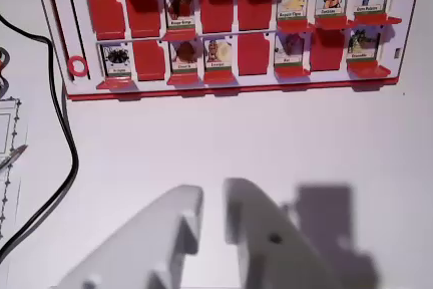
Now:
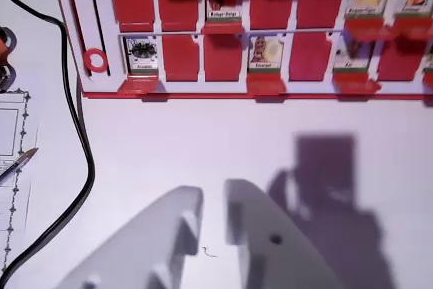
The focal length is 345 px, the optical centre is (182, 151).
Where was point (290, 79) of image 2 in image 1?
[240, 74]
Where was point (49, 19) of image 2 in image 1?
[38, 38]
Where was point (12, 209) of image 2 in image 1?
[4, 200]
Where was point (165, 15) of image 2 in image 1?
[133, 24]
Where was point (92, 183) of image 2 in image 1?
[76, 171]
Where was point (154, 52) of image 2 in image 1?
[127, 57]
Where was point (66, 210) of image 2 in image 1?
[53, 196]
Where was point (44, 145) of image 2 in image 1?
[33, 142]
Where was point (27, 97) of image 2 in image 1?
[18, 103]
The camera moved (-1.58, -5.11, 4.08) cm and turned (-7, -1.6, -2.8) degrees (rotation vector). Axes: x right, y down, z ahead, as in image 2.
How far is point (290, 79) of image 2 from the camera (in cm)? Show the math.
Same point in image 1: (240, 74)
Lens distortion: small
Without the rotation = (240, 74) rotated by (7, 1.6, 2.8) degrees = (257, 31)
Shift in y = 31 - 79 = -48 px
Pixels from centre = 31 - 151 = -120 px
Depth = (focal length * move down - pixels from centre * move ahead) / shift = (345 * (-5.11) - (-120) * 4.08) / (-48) = (-1762.95 - (-489.6)) / (-48) = -1273.35 / (-48) = 26.5 cm
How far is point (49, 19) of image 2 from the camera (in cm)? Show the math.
Same point in image 1: (38, 38)
Lens distortion: small
Without the rotation = (38, 38) rotated by (7, 1.6, 2.8) degrees = (49, -16)
Shift in y = -16 - 19 = -35 px
Pixels from centre = -16 - 151 = -167 px
Depth = (focal length * move down - pixels from centre * move ahead) / shift = (345 * (-5.11) - (-167) * 4.08) / (-35) = (-1762.95 - (-681.36)) / (-35) = -1081.59 / (-35) = 30.9 cm
